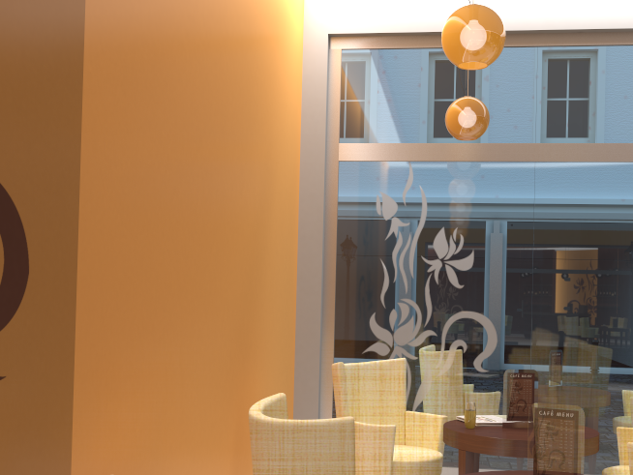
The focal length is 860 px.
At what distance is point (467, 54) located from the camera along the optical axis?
156 inches

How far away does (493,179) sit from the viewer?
22.0ft

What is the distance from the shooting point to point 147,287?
11.5 ft

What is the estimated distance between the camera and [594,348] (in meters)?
6.50

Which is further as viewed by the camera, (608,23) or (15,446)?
(608,23)

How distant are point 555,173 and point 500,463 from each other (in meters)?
2.29

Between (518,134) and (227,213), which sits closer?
(227,213)

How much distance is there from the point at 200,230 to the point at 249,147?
1108 millimetres

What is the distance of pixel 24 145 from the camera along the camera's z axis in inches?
99.0

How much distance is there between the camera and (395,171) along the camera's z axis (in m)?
6.85

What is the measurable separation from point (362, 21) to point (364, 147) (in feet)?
3.24

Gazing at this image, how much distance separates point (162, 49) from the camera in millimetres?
3672

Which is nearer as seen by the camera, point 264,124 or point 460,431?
point 460,431

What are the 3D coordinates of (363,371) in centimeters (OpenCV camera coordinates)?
(30, 87, 549)

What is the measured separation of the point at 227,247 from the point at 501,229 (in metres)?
2.74

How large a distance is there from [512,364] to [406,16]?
284cm

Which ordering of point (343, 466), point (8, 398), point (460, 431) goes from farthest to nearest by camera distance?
point (460, 431) → point (343, 466) → point (8, 398)

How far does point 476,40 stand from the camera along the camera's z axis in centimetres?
394

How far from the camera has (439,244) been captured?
22.1 ft

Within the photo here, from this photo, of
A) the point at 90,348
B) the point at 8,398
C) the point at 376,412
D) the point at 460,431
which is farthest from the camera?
the point at 376,412

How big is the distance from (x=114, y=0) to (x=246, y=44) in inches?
78.3

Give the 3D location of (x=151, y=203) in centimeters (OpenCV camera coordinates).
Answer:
(-68, -14, 355)

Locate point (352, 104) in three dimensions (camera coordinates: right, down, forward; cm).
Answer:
(29, -106, 694)
